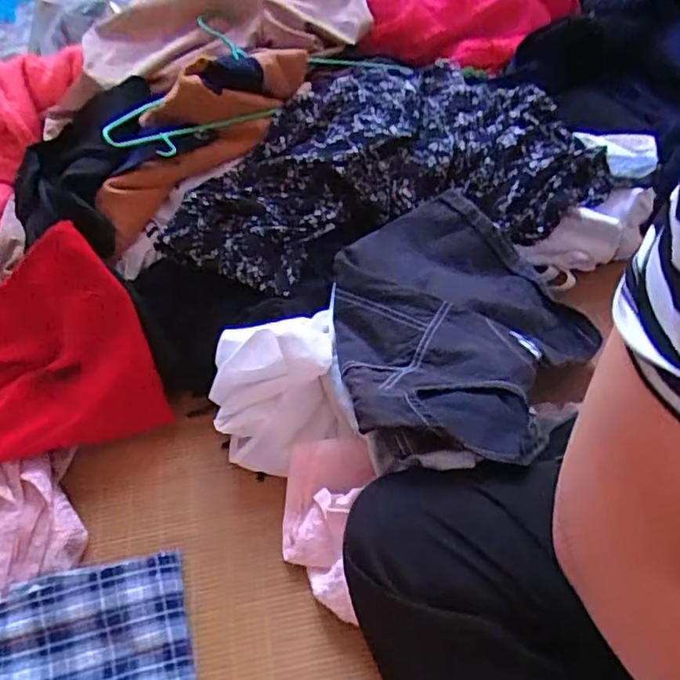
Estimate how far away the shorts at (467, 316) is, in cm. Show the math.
Edge pixels: (452, 191), (452, 452)
Physical size ≈ 26.6 cm
Apparent size = 452 - 191 = 261 px
Focal length ≈ 610 px
Depth = focal length * physical size / apparent size = 610 * 26.6 / 261 = 62.2 cm
